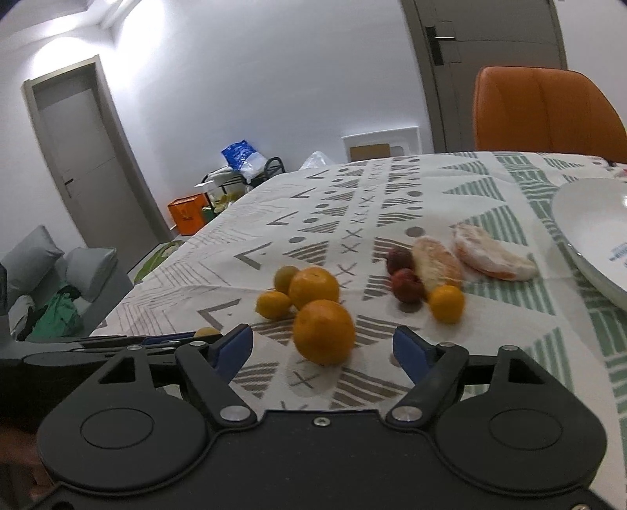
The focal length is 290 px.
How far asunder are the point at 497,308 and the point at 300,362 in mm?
145

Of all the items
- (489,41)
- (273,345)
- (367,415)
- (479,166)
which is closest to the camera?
(367,415)

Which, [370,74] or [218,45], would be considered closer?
[370,74]

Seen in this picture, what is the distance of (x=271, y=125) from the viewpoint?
1814 millimetres

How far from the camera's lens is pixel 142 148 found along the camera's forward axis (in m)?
2.234

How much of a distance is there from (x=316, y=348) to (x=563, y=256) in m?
0.221

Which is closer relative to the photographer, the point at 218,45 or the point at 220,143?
the point at 218,45

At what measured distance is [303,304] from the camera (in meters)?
0.220

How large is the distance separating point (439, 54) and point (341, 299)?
160.7 cm

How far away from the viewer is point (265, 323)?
24.0 centimetres

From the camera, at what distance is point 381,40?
4.137 feet

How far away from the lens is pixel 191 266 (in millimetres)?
360

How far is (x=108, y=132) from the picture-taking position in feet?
6.430

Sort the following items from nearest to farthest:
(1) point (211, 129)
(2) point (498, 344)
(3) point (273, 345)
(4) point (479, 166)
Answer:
1. (2) point (498, 344)
2. (3) point (273, 345)
3. (4) point (479, 166)
4. (1) point (211, 129)

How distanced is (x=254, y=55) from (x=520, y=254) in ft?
6.422

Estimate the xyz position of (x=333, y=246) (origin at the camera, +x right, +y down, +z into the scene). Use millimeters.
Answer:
(12, -12, 295)

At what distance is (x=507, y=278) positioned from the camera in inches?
7.53

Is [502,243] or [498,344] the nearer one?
[498,344]

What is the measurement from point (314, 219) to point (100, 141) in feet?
8.877

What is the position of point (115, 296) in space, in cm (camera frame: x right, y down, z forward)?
(-113.9, 20.9, 131.4)

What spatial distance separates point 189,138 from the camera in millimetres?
2082

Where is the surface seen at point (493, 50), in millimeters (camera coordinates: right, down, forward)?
(911, -1112, 1056)

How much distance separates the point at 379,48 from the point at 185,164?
71.18 inches
